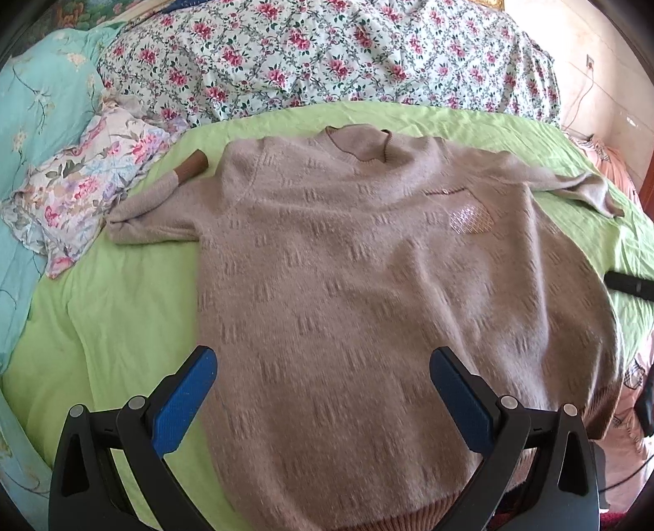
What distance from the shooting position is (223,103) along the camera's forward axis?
0.489 m

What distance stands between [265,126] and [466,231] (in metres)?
0.433

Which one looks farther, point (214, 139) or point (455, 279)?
point (214, 139)

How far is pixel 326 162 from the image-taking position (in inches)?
14.30

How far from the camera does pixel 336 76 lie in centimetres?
48.3

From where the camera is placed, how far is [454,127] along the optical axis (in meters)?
0.471

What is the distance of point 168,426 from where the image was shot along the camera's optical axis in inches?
2.27

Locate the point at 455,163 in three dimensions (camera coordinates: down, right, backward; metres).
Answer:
(-0.182, 0.225, -0.389)

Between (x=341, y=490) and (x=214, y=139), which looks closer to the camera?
(x=341, y=490)

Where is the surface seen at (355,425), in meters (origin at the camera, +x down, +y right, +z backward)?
(0.110, 0.020, -0.153)

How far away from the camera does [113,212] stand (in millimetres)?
309

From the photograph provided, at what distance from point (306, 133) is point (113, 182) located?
39.8cm

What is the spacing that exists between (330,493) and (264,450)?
0.188ft

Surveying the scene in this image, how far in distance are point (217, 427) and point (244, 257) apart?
17.0cm

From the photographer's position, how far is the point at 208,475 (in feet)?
0.445

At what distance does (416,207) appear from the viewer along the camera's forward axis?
301 mm

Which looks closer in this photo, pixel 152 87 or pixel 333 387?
pixel 333 387

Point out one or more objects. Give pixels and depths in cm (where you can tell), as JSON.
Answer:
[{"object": "brown-trimmed neckline", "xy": [358, 143], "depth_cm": 39.9}, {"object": "floral quilt", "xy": [329, 54], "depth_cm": 44.0}, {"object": "light green sheet", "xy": [121, 311], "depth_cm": 23.4}, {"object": "floral pillow", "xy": [84, 191]}]
